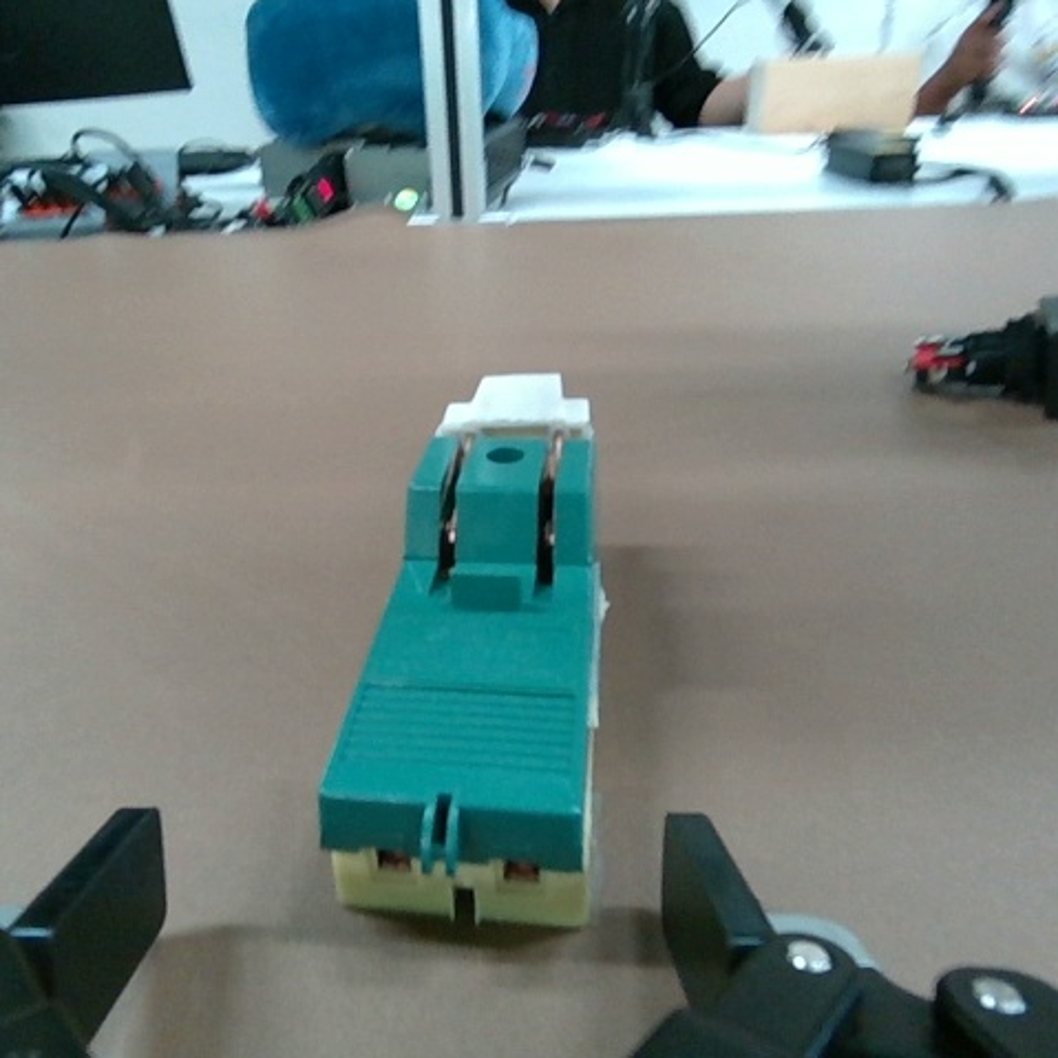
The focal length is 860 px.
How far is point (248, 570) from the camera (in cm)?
25.4
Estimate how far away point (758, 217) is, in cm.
66.3
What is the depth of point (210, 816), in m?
0.174
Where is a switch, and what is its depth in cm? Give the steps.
Position in the image: (469, 685)
Edges: (374, 641), (599, 653)
Apparent size = sqrt((599 - 374)^2 + (653 - 641)^2) = 225 px
Actual size: about 4.4 cm
Distance from the camera = focal length * actual size / apparent size = 860 * 4.4 / 225 = 16.8 cm
